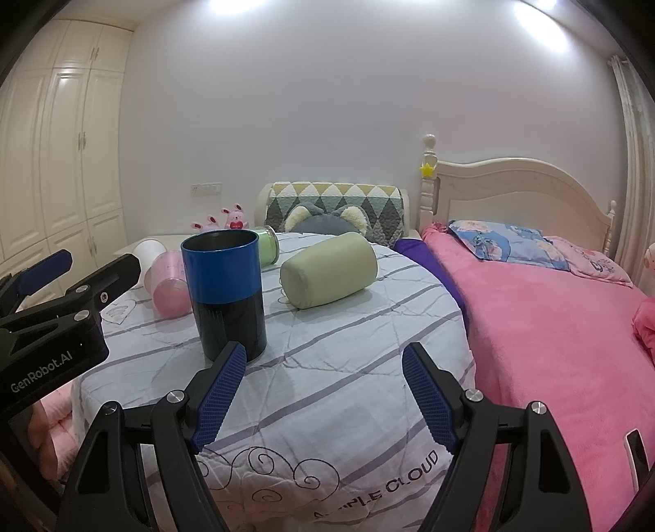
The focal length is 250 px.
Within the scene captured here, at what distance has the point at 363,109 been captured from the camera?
107.5 centimetres

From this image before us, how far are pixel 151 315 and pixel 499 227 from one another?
1.43m

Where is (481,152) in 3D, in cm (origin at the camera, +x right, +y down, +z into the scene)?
(87.1, -70.0, 104.9)

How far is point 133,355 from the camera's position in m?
0.20

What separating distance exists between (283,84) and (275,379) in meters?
1.46

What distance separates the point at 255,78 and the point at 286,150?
1.679ft

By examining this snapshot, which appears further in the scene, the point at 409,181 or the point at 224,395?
the point at 409,181

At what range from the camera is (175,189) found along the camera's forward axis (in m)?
1.44

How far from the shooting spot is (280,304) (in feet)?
1.01

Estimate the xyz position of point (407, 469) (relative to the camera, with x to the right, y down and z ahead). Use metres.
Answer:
(0.061, 0.135, 0.136)

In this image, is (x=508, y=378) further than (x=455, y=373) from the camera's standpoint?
Yes

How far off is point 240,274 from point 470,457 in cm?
17.4

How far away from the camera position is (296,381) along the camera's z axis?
7.57 inches

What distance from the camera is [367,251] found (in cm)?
30.5

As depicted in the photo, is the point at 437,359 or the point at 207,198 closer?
the point at 437,359

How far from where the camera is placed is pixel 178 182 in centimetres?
141.5

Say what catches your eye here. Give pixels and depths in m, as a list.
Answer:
- pale green cup (330,270): 0.283 m

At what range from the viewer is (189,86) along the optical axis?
3.608 feet
